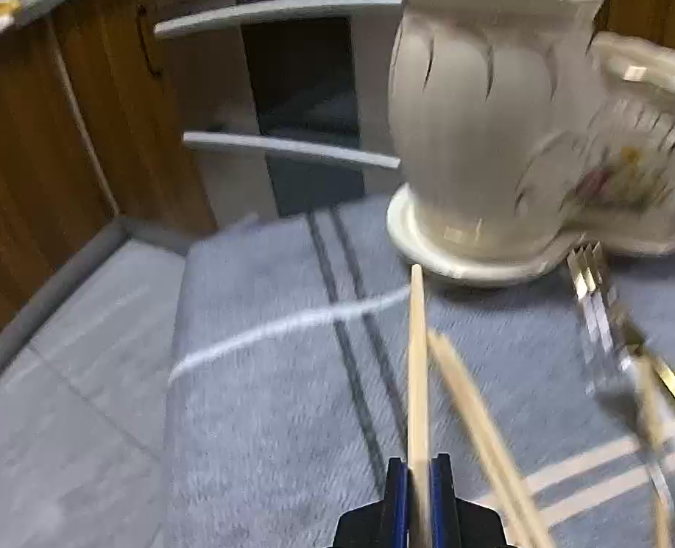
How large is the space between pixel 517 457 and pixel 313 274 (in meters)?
0.142

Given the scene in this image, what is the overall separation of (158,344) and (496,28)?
3.165ft

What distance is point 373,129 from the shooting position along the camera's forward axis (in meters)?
0.592

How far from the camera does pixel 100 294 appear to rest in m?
1.134

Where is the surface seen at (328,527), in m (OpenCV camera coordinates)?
(-0.006, 0.090, 0.146)

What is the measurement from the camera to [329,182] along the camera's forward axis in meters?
0.701

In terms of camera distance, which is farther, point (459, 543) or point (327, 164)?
point (327, 164)

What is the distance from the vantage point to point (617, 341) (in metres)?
0.188

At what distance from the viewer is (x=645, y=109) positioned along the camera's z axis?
162 millimetres

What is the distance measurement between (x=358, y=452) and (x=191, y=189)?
872 millimetres

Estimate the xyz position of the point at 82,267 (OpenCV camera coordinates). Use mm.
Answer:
(-744, -53, 1174)

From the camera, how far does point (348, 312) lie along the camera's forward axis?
22.5 cm

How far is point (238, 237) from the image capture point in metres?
0.289

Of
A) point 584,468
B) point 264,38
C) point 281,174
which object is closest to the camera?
point 584,468

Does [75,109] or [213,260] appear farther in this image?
[75,109]

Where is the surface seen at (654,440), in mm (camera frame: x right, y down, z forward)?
(132, 66, 146)

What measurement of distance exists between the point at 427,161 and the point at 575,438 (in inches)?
5.17

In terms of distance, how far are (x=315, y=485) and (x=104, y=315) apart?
3.570 ft

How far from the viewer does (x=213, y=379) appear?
20.6 cm

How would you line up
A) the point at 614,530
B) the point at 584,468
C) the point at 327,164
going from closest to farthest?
the point at 614,530 → the point at 584,468 → the point at 327,164

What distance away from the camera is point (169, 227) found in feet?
3.641

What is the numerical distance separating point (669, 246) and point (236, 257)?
0.831 feet

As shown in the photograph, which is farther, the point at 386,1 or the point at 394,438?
the point at 386,1
